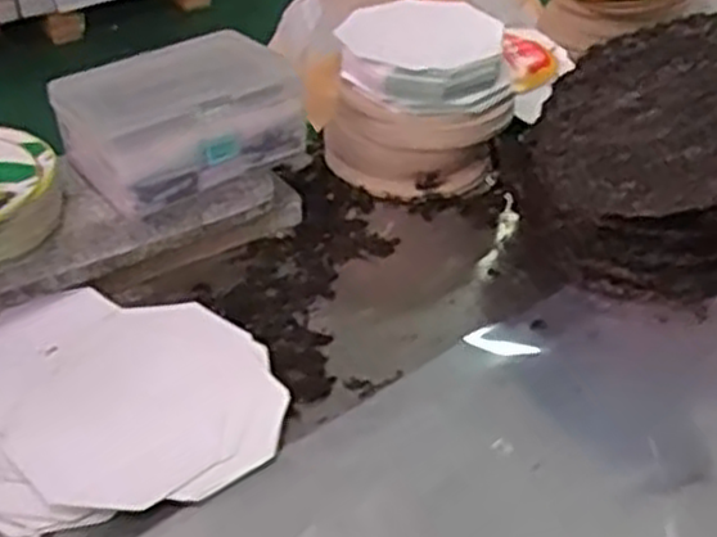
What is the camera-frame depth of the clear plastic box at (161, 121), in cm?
77.8
